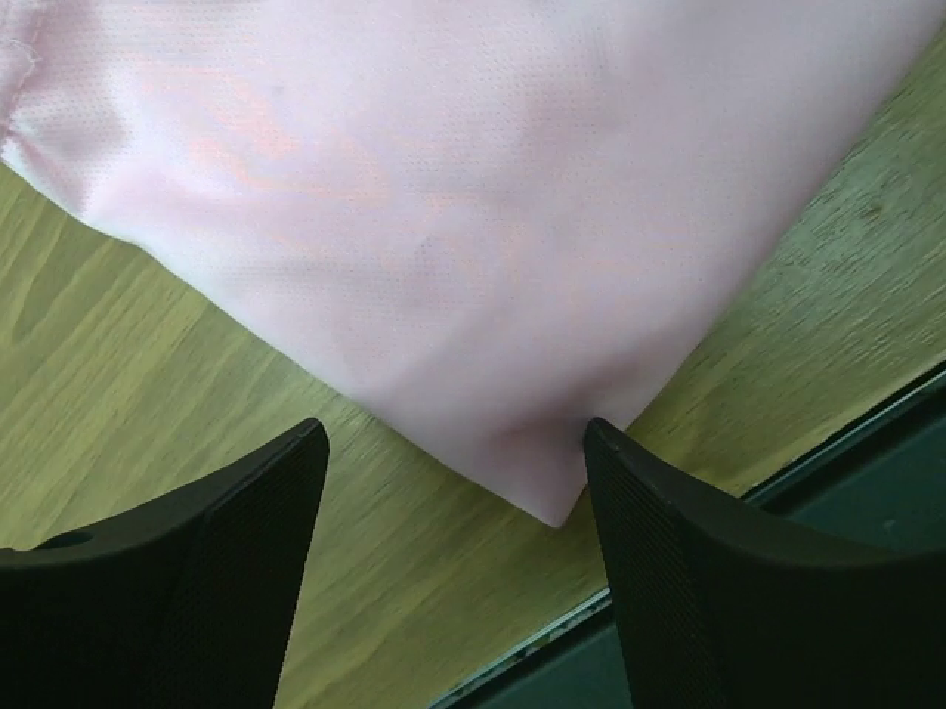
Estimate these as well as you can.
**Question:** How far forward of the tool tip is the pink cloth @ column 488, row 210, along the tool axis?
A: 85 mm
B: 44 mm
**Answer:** B: 44 mm

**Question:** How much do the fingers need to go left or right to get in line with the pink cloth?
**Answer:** right by 9 mm

